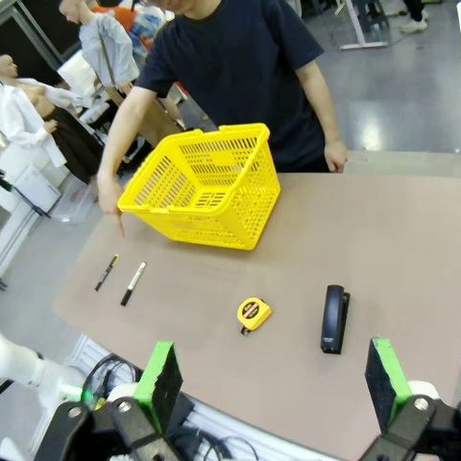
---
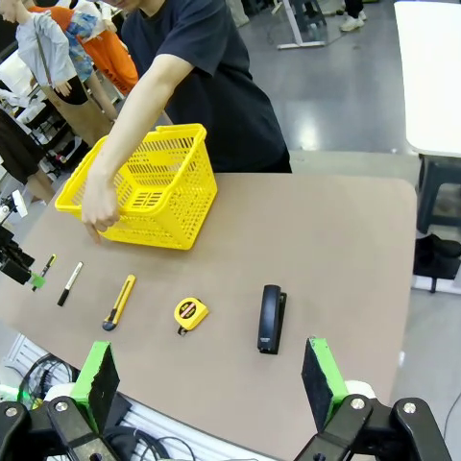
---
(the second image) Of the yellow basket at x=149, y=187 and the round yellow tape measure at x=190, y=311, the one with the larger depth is the yellow basket.
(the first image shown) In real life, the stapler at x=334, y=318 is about 12.0 centimeters long.
